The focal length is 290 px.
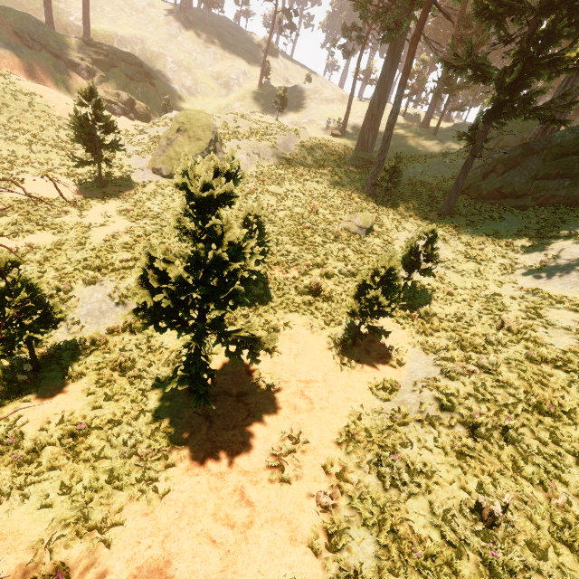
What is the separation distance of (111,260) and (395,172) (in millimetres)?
19782

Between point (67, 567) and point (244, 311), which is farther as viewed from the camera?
point (244, 311)

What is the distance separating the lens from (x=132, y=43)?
158 ft

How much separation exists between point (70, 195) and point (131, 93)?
3032 centimetres

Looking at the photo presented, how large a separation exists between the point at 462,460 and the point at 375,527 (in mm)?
2651

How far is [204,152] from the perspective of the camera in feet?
71.1

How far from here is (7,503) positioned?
5.48 metres

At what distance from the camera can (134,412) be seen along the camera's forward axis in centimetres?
735

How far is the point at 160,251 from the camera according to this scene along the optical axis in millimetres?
5875

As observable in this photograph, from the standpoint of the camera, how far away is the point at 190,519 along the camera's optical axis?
5625 millimetres

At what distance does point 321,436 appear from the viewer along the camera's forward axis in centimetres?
741

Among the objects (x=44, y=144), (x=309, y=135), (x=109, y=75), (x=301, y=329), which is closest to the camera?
(x=301, y=329)

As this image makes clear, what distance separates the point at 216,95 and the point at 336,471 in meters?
59.8

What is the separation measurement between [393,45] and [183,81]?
37255mm

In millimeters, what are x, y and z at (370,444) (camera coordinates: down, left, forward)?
(3892, -2031, 7262)

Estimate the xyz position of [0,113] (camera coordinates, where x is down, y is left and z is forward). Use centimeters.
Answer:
(-1331, 2187, 2191)

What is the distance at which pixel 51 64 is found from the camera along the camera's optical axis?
32.6m

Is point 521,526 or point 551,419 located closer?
point 521,526

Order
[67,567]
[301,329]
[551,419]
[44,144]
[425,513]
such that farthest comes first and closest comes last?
[44,144], [301,329], [551,419], [425,513], [67,567]

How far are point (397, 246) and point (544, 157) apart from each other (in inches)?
523

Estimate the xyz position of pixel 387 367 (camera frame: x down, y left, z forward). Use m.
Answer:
(2.67, -3.35, 9.88)

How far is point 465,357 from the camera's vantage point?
965 cm

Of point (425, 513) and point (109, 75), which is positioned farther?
point (109, 75)
